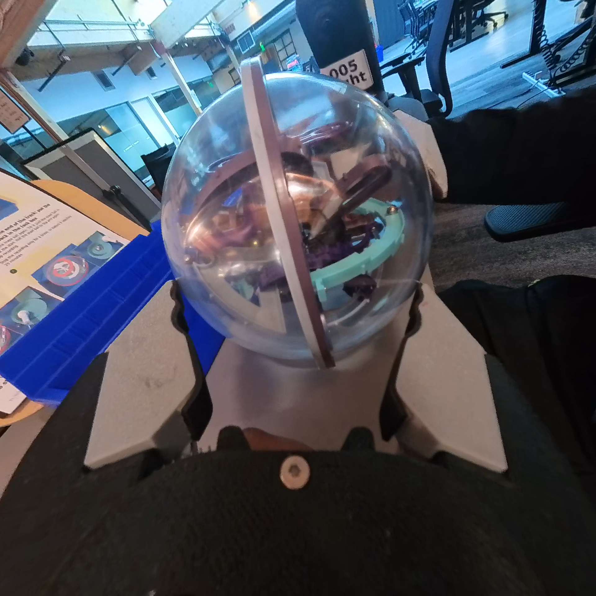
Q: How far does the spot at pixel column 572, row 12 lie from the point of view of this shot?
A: 2807mm
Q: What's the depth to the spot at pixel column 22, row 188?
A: 389mm
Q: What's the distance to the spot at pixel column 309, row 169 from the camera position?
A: 96mm
